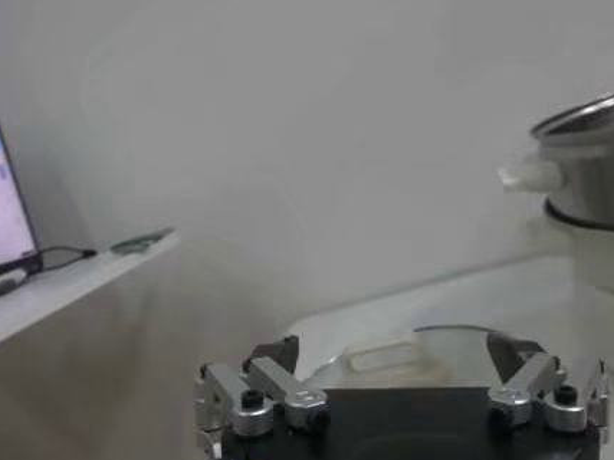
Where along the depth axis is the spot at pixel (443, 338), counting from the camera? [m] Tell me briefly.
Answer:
0.551m from the camera.
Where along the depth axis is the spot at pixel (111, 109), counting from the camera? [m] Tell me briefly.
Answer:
0.800m from the camera.
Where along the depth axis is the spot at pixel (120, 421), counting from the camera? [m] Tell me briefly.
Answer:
0.963m from the camera.
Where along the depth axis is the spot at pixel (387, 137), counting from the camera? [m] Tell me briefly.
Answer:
0.704m from the camera.
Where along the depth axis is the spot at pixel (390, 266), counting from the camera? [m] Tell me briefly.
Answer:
0.755m from the camera.
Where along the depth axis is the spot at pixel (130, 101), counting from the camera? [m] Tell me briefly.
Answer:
0.789m from the camera.
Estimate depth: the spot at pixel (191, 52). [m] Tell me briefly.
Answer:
Close to 0.744m.
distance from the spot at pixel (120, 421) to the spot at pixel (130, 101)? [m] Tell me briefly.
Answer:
Around 0.606m, point to point.
